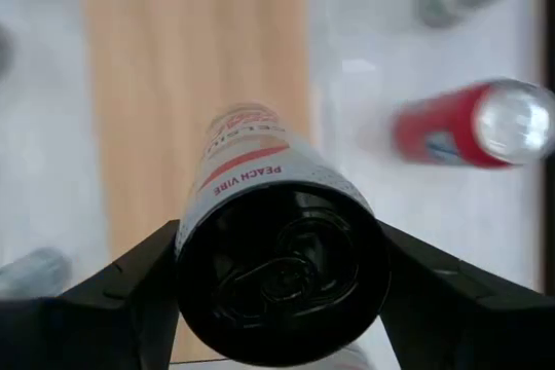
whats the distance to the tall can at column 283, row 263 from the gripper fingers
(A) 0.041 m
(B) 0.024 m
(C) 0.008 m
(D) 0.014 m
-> B
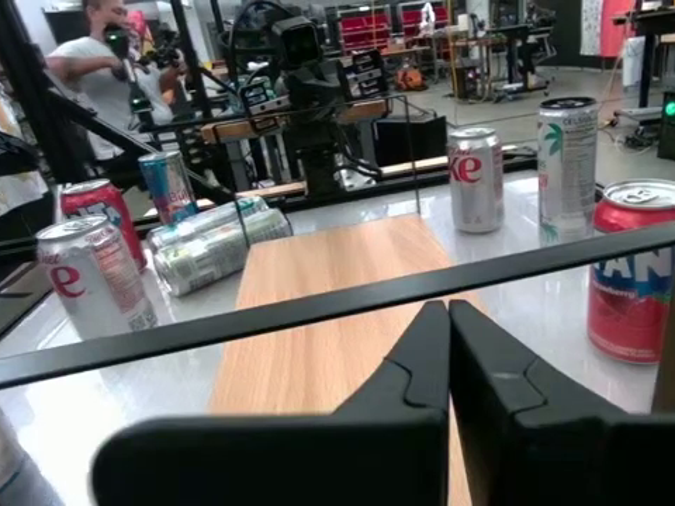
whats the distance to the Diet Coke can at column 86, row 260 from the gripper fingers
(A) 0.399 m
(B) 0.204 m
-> A
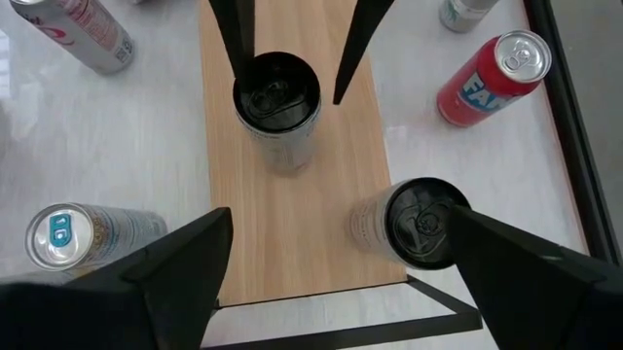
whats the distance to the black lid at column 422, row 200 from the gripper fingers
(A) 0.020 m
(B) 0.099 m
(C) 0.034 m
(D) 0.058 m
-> B
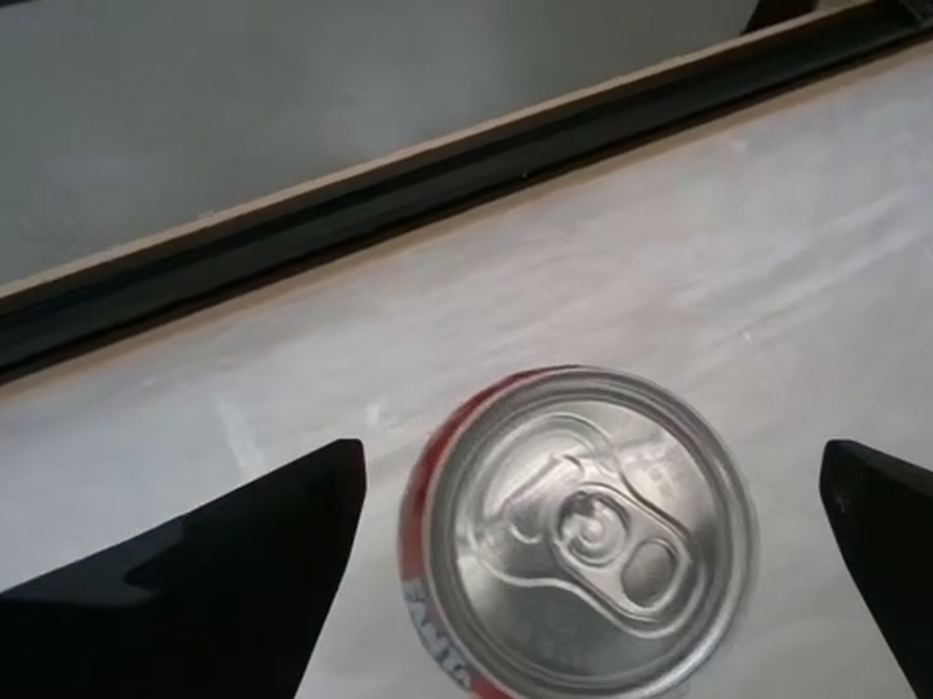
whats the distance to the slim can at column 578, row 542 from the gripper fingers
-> 0.014 m
